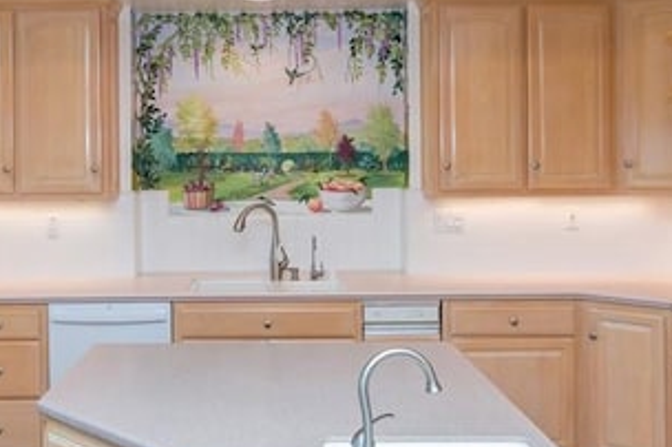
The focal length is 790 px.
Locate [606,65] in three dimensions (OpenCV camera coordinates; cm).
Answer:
(132, -79, 399)

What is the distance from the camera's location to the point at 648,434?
12.1ft

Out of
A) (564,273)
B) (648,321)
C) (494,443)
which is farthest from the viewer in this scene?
(564,273)

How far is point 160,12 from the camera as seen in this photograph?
163 inches

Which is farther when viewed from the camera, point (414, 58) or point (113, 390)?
point (414, 58)

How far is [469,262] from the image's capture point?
434 centimetres

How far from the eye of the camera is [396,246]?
4341 millimetres

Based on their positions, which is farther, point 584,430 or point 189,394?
point 584,430

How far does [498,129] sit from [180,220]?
173 centimetres

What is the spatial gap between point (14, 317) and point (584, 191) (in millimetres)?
2836

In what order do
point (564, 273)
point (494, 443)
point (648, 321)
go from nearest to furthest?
point (494, 443)
point (648, 321)
point (564, 273)

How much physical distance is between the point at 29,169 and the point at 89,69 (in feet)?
1.92

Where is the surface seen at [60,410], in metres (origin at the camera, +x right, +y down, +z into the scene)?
(-0.68, 0.46, 1.92)

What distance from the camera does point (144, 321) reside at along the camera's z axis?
364 cm

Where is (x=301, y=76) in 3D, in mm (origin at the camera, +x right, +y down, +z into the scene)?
(-190, -799, 4228)

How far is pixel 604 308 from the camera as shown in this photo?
3.75m

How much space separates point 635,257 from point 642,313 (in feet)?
2.55

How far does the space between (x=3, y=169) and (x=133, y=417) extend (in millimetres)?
2390

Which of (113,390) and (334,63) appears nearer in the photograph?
(113,390)

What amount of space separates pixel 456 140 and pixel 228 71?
49.6 inches

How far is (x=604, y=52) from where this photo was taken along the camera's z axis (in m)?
3.98

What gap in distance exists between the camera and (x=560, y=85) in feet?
13.1

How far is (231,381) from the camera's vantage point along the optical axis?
222 cm
